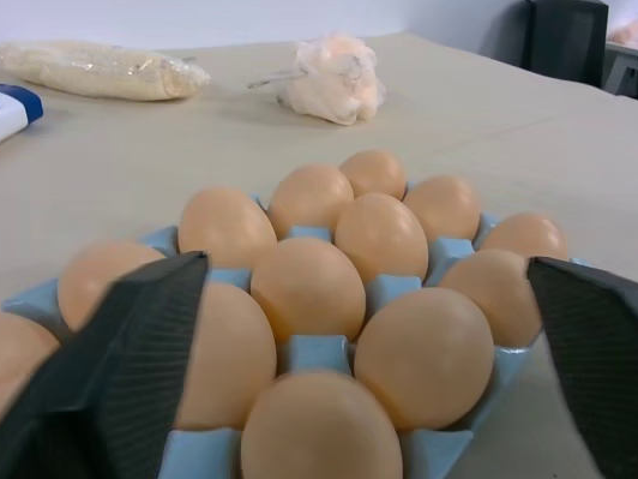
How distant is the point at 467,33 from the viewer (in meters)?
0.89

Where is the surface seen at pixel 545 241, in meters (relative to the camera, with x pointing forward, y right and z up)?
(0.206, 0.101, -0.001)

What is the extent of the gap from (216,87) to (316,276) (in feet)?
1.28

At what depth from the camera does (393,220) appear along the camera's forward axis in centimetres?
18.9

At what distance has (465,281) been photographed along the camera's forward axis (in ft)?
0.55

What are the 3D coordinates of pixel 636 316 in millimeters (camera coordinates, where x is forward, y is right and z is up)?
(67, 47, -11)

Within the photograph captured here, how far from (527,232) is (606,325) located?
0.480ft

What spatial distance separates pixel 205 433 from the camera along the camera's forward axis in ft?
0.38

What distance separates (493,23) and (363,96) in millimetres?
653

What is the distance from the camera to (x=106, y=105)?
42.0cm

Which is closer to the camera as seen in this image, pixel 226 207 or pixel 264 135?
pixel 226 207

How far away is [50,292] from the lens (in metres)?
0.16

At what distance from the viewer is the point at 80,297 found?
0.485 feet

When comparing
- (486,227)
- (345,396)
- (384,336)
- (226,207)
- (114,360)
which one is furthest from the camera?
(486,227)

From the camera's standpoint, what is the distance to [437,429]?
13.0 cm

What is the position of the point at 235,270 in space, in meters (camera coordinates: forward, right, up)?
(0.172, -0.030, -0.011)

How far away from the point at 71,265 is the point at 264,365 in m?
0.08

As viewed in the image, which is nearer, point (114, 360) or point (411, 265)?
point (114, 360)

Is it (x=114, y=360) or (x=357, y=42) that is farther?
(x=357, y=42)

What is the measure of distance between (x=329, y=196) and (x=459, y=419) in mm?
111

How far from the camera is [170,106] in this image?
0.43 m

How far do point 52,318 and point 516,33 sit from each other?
1.05m

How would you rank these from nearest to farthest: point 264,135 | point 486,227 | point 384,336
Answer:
point 384,336, point 486,227, point 264,135
